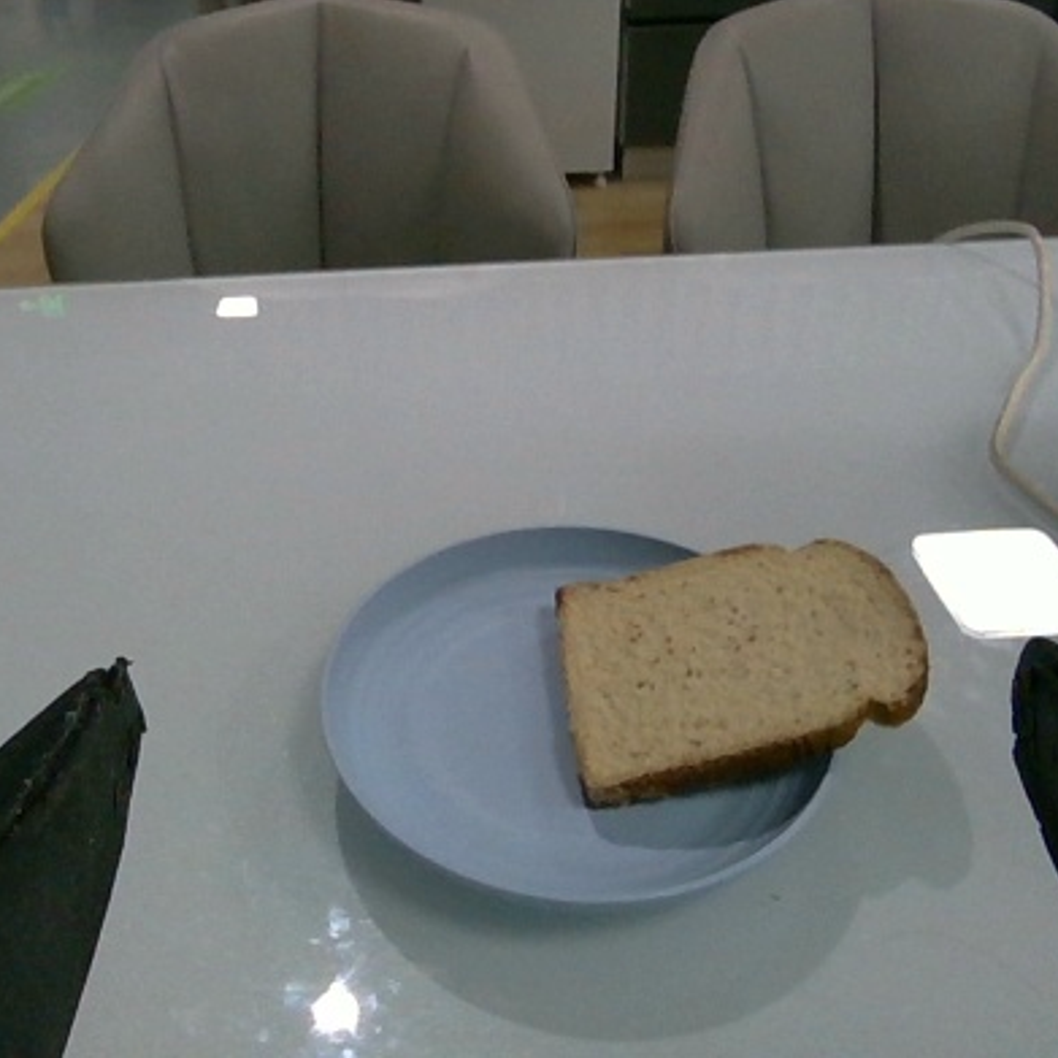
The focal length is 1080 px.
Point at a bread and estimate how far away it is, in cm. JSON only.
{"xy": [721, 667], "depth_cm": 40.7}
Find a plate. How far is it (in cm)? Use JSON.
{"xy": [442, 699], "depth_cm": 44.2}
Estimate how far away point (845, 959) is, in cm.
34.1
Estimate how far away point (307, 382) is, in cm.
70.4
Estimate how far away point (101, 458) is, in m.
0.631
